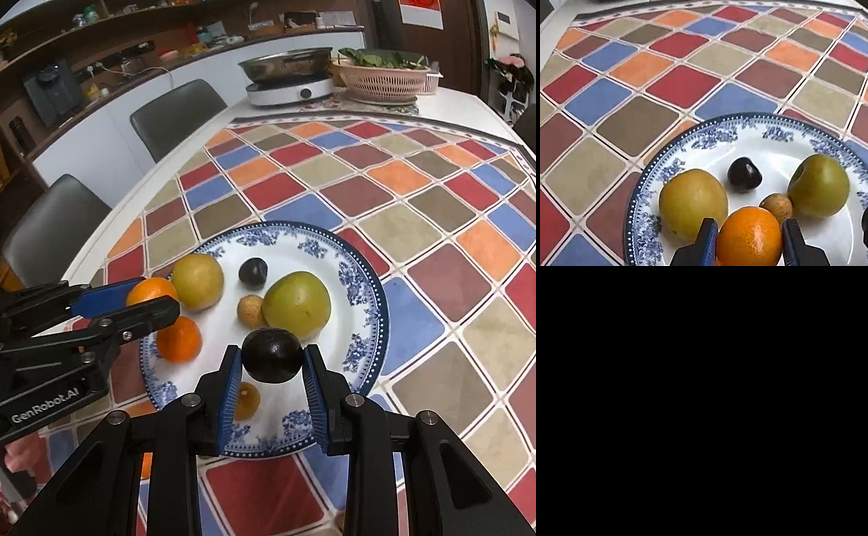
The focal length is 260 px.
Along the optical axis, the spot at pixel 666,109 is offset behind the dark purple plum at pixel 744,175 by 8.2 cm.
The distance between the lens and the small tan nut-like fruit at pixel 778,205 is 16.9 cm.
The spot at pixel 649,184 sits 20.2 cm from the camera.
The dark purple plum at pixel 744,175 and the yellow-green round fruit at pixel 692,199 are 5.5 cm apart.
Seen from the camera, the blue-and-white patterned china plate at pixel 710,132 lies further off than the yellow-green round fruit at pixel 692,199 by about 7.9 cm.
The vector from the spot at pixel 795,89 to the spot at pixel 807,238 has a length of 18.6 cm.
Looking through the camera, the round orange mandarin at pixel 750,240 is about 9.7 cm away.
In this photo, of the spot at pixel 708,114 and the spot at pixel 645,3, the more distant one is the spot at pixel 645,3.
